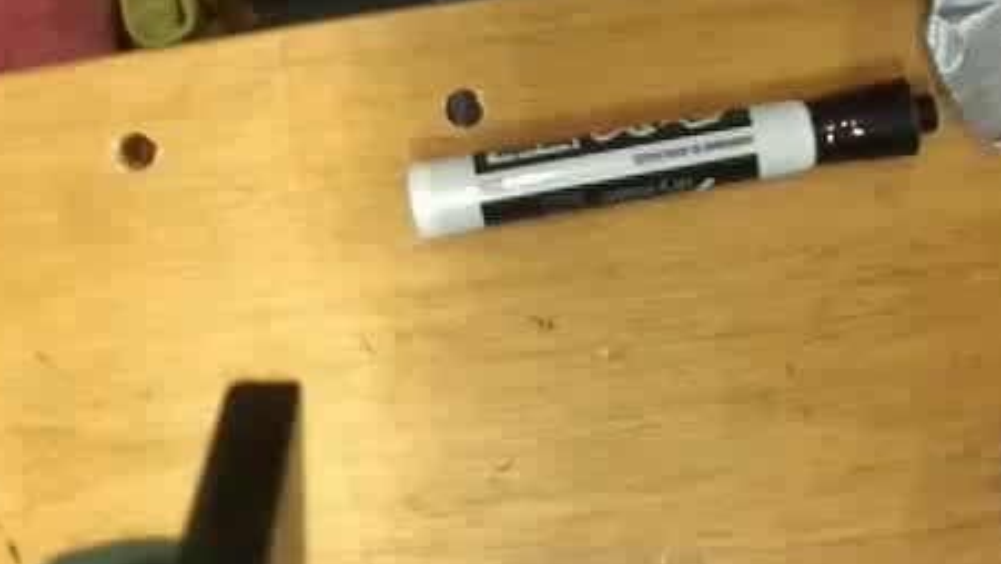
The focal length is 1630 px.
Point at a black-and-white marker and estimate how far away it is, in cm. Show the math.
Pixel: (653, 163)
Edge pixels: (409, 203), (937, 113)
Span in pixels = √((937 − 409)² + (203 − 113)²) = 536 px
True span ≈ 12.0 cm
Distance = focal length × true span ÷ span in pixels = 1630 × 12.0 ÷ 536 = 36.5 cm
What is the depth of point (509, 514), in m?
0.40
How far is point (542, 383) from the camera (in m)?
0.39
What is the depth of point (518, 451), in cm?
39.6
